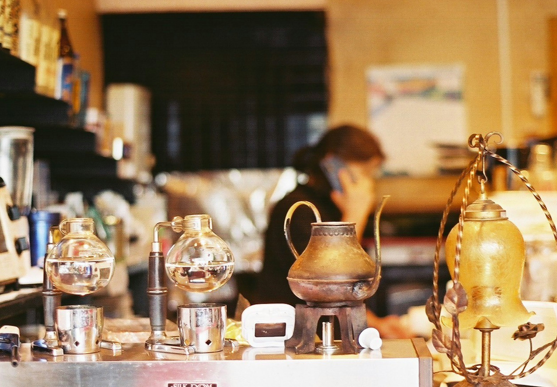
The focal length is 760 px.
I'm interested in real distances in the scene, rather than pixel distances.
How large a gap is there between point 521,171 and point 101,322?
1.93 metres

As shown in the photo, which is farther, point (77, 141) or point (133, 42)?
point (133, 42)

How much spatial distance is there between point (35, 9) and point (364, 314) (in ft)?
5.63

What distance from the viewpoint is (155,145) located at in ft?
17.7

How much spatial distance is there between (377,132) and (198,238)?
440 cm

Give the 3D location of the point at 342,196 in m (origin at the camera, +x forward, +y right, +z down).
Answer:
(3.25, 0.27, 0.01)

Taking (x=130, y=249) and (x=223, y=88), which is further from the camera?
(x=223, y=88)

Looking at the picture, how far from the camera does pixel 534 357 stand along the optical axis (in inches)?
67.6

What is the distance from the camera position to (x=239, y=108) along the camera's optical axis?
17.6 ft

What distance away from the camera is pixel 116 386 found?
1404 millimetres

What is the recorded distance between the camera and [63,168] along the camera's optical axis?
3694 millimetres

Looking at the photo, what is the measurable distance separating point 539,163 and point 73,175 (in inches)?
85.2

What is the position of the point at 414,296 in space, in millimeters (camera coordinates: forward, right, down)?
(5218, 928, 703)

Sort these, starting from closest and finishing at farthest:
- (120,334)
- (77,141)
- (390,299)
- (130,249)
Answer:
(120,334) < (77,141) < (130,249) < (390,299)

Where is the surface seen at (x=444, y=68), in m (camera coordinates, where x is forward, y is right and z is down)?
(5.77, 1.25, -0.94)

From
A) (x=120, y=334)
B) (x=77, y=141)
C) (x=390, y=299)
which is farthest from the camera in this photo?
(x=390, y=299)

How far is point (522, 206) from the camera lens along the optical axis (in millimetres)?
2388

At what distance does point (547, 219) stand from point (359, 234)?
1.85m

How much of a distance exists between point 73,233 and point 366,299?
59 centimetres

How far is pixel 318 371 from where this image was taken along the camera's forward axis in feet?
4.53

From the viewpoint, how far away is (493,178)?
13.7 feet

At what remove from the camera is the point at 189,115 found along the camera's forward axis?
213 inches

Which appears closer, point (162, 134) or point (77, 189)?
point (77, 189)
